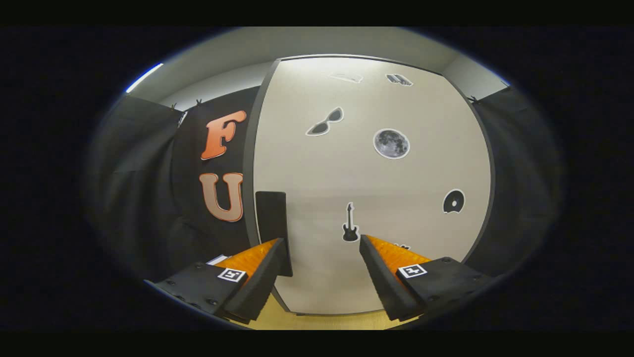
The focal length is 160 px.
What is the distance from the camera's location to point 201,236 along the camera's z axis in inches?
30.67

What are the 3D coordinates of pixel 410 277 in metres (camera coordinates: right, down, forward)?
(0.050, 0.060, 0.066)

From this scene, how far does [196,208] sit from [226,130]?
0.56 meters

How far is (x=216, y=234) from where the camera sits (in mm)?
768

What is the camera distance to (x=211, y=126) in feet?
2.56

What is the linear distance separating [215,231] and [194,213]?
0.20 meters

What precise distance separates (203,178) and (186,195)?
0.22 metres

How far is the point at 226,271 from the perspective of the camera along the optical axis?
7.3 centimetres

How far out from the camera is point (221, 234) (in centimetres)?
76.3

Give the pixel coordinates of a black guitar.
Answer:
[350, 223]

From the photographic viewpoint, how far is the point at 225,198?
74.5cm

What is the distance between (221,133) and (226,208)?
48.7 centimetres

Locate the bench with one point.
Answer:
(317, 321)

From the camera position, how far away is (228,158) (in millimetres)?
747

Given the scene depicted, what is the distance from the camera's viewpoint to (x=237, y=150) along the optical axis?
0.74m

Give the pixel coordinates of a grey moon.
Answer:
[391,144]

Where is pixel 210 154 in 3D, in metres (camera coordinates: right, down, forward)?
(-0.634, -0.201, 0.763)

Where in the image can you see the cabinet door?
(366, 183)
